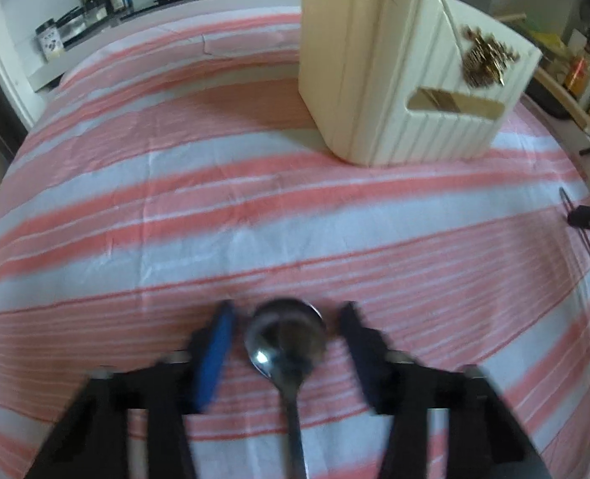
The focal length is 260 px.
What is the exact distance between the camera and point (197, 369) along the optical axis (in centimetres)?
7.2

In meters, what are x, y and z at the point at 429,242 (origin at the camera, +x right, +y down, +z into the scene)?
(0.082, 0.002, 0.143)

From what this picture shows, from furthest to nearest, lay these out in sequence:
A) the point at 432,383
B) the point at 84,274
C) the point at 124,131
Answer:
the point at 124,131 → the point at 84,274 → the point at 432,383

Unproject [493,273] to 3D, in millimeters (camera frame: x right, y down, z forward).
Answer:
(131, 22, 134)

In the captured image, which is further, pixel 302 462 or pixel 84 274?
pixel 84 274

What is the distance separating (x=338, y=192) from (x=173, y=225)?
4.00 inches

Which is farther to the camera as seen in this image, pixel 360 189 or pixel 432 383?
pixel 360 189

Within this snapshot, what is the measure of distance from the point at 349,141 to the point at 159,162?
0.440 ft

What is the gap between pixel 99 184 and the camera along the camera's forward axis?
156mm

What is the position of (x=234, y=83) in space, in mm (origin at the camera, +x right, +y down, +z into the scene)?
(-58, -153, 216)

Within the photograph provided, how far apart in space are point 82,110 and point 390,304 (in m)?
0.384

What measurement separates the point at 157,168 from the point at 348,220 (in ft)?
0.446

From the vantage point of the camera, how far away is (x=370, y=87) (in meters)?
0.116

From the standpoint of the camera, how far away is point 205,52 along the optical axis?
263 millimetres

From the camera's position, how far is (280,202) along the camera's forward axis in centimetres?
15.1

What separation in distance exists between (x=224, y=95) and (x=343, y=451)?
0.898 feet

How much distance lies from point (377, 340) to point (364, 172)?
11.3 centimetres

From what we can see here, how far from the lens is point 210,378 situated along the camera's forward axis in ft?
0.252

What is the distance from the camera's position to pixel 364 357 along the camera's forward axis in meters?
0.082

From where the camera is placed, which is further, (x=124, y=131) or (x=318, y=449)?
(x=124, y=131)

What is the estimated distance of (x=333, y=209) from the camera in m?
0.150

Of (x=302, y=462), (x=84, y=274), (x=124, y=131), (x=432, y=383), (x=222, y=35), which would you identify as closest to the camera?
(x=432, y=383)

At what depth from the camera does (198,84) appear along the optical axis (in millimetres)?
218
